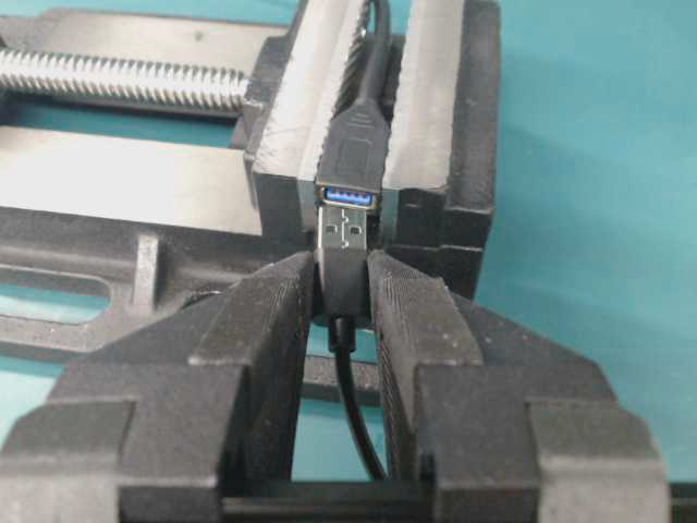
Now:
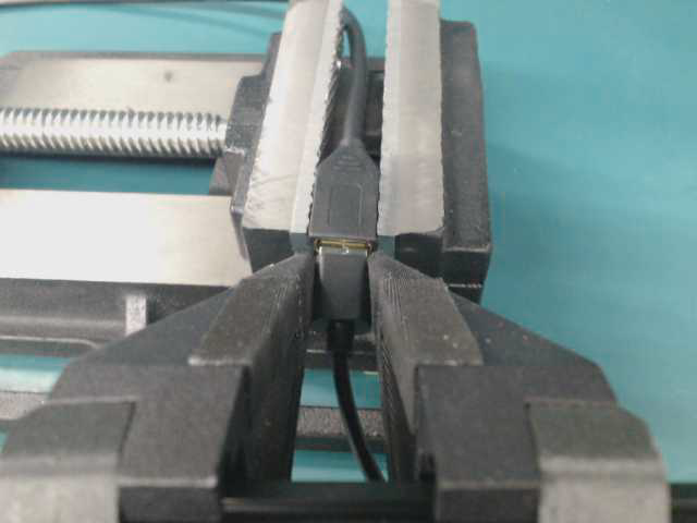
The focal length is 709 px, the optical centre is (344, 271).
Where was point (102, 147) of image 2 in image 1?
[129, 95]
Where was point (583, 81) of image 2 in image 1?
[604, 72]
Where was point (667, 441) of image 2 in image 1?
[653, 415]
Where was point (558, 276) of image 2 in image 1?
[561, 254]
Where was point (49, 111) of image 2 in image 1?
[80, 58]
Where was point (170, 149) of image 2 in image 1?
[193, 101]
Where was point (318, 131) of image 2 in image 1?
[335, 89]
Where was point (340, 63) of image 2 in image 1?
[364, 32]
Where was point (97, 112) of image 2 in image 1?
[126, 61]
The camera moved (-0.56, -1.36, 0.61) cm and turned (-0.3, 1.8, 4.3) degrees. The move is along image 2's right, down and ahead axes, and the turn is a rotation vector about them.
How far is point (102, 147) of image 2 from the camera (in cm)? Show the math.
Same point in image 1: (129, 95)
Lens distortion: small
Corrected for the turn = (129, 95) rotated by (0.3, -1.8, -4.3) degrees = (91, 107)
Parallax in y = 107 − 147 = -40 px
Pixels from centre = 107 − 271 = -164 px
Depth = (focal length × move down − pixels from centre × move ahead) / parallax = (709 × (-1.36) − (-164) × 0.61) / (-40) = (-964.24 − (-100.04)) / (-40) = -864.2 / (-40) = 21.6 cm
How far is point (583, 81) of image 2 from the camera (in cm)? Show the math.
Same point in image 1: (604, 72)
Lens distortion: small
Corrected for the turn = (604, 72) rotated by (0.3, -1.8, -4.3) degrees = (564, 52)
Parallax in y = 52 − 81 = -29 px
Pixels from centre = 52 − 271 = -219 px
Depth = (focal length × move down − pixels from centre × move ahead) / parallax = (709 × (-1.36) − (-219) × 0.61) / (-29) = (-964.24 − (-133.59)) / (-29) = -830.65 / (-29) = 28.6 cm
